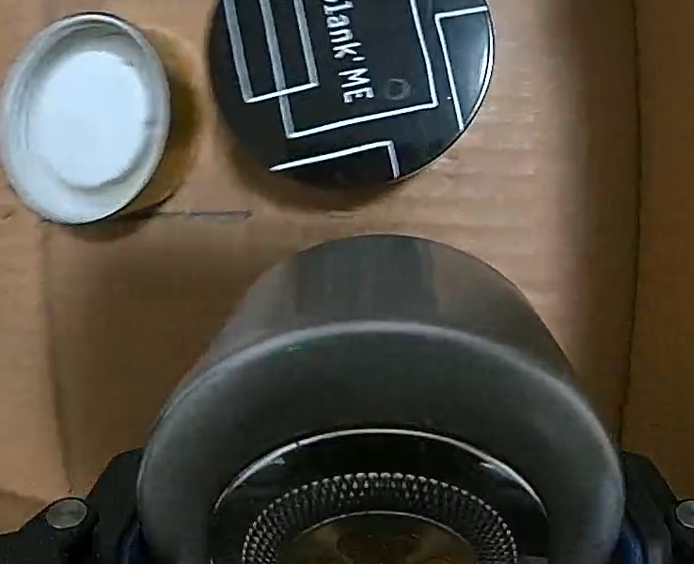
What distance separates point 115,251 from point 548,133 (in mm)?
139

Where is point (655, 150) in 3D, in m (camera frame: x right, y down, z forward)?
(0.087, -0.036, 0.147)

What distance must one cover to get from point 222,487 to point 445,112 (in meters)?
0.10

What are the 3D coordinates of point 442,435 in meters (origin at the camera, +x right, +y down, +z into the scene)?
(0.012, 0.020, 0.072)

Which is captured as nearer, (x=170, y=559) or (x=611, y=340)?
(x=170, y=559)

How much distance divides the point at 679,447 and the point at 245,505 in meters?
0.12

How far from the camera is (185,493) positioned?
0.259ft

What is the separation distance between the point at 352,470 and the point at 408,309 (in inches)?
0.87

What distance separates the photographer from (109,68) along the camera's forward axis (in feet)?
0.49

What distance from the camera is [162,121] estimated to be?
0.15 meters

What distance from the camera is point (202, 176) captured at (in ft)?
0.57

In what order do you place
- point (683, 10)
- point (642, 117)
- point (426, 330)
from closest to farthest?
point (426, 330)
point (683, 10)
point (642, 117)

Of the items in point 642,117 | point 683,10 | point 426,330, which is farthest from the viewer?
point 642,117

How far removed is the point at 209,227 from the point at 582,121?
0.12 meters

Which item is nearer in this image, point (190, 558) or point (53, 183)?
point (190, 558)

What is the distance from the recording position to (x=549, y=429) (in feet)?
0.24

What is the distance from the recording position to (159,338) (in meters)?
0.18

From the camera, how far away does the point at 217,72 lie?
138 mm

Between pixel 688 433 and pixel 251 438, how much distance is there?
0.390 ft

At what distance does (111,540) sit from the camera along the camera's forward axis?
7.7 cm

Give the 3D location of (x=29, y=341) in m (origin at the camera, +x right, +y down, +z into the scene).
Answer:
(-0.115, 0.023, 0.190)

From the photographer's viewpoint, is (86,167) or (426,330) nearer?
(426,330)

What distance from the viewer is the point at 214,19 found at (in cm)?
13.6
